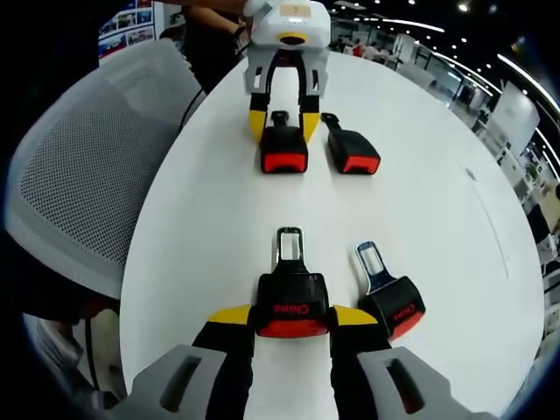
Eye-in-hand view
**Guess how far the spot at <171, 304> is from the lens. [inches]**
5.0in

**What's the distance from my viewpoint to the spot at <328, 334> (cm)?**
12.4cm

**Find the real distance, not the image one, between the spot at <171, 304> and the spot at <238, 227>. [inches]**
3.8in

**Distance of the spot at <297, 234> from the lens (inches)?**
6.5in

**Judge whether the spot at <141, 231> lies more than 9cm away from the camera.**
Yes

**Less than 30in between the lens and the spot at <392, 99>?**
Yes

